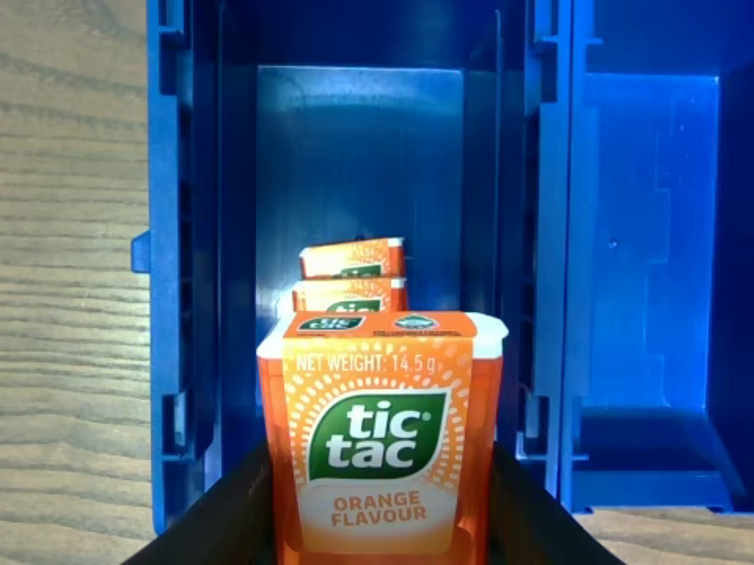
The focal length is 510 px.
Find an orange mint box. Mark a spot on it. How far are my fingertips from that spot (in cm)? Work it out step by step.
Where the fingertips would meet: at (371, 472), depth ≈ 9.6 cm
Orange mint box: at (379, 379), depth ≈ 7.8 cm
Forward = object depth - fingertip depth = 7.8 - 9.6 = -1.8 cm
Right of the fingertips ≈ 0.1 cm
Down from the fingertips ≈ -2.1 cm
Straight-line distance = √(forward² + right² + down²) = √((-1.8)² + 0.1² + (-2.1)²) = 2.8 cm
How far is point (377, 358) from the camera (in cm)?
7.7
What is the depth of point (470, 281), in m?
0.185
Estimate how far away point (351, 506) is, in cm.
8.2
